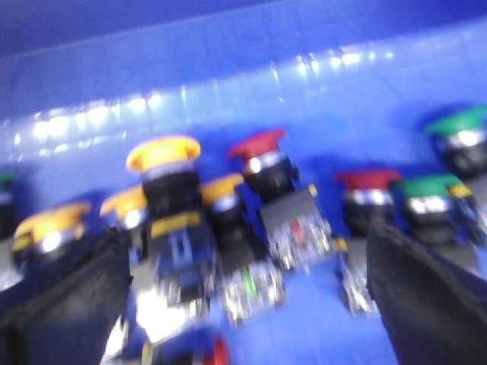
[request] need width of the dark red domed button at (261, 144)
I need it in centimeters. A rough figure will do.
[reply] 1 centimeter
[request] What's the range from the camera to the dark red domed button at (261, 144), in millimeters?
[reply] 212 millimeters
